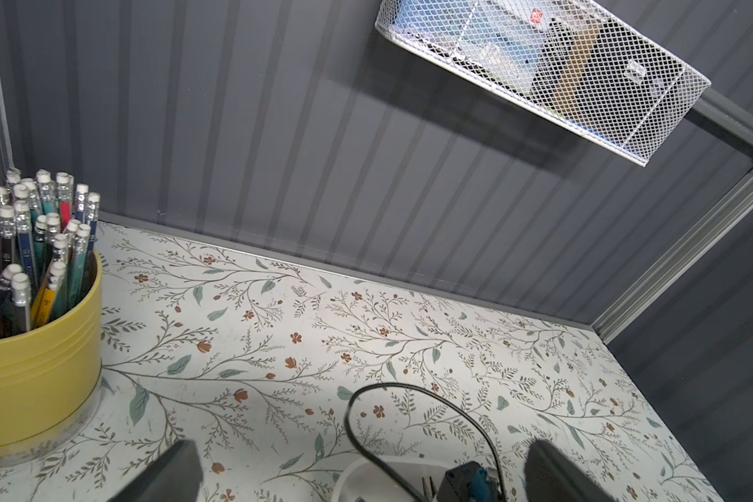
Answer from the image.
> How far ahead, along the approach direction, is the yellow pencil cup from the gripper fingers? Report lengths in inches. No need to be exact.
4
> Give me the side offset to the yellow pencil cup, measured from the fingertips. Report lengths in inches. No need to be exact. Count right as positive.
-9
